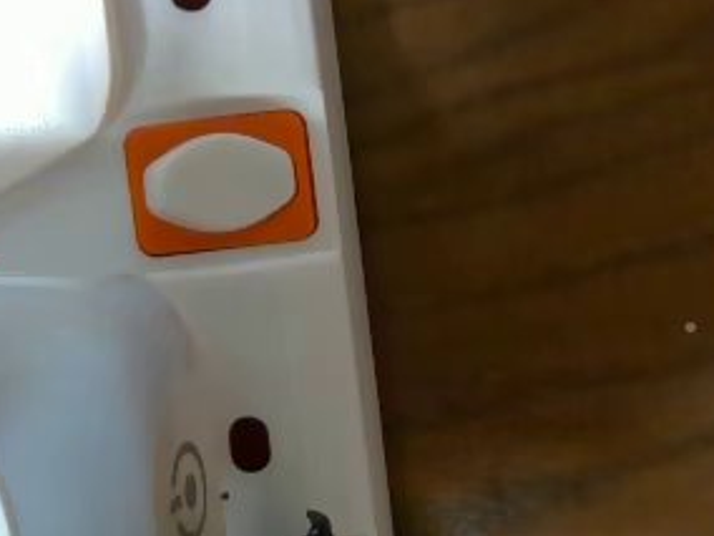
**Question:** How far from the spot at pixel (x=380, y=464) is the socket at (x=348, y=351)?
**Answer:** approximately 2.0 centimeters

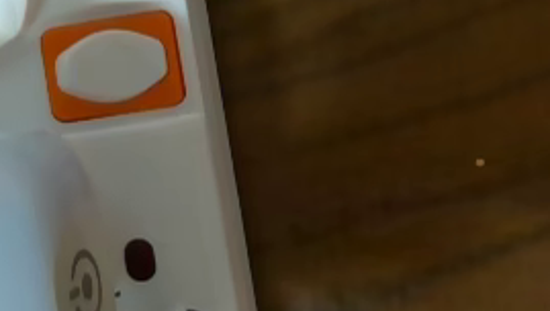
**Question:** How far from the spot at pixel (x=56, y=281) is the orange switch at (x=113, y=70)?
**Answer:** approximately 4.0 centimeters

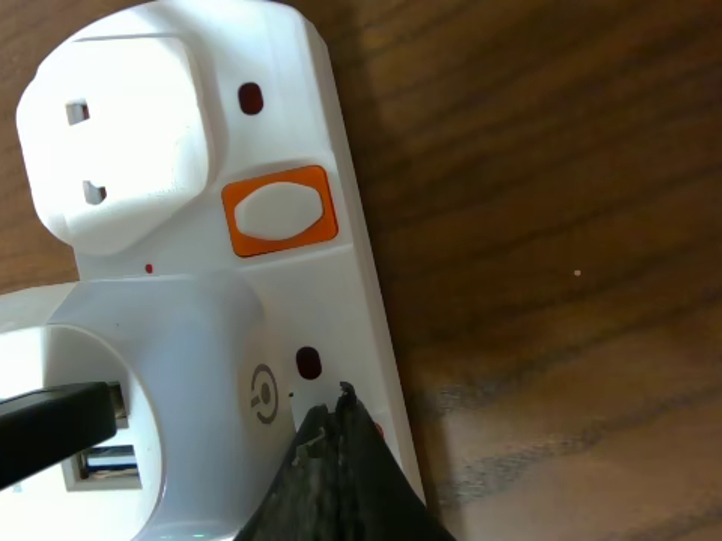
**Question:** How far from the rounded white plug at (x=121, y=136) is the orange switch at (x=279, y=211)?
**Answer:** approximately 3.8 centimeters

